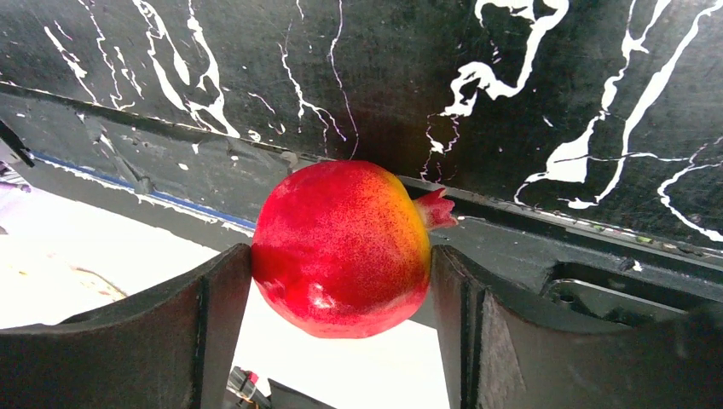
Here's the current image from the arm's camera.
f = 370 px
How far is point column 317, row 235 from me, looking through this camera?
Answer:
12.9 cm
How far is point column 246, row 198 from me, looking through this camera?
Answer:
23.0 cm
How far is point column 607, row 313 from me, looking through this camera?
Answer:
17.0 cm
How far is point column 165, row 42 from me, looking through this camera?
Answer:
15.7 cm
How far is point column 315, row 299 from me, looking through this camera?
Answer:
12.9 cm
